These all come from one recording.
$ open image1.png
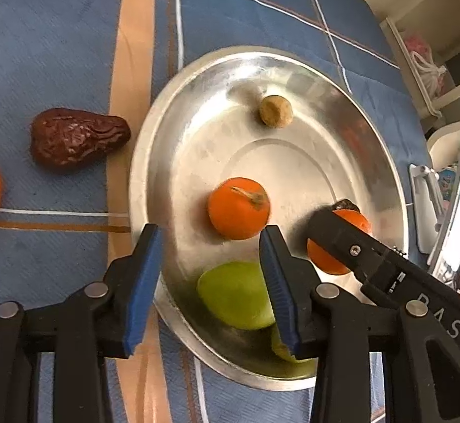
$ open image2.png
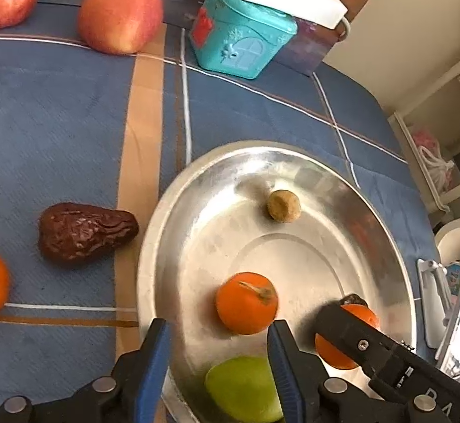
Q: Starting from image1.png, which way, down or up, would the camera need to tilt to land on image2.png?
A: Up
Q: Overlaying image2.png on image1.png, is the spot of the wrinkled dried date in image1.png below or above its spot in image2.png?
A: Above
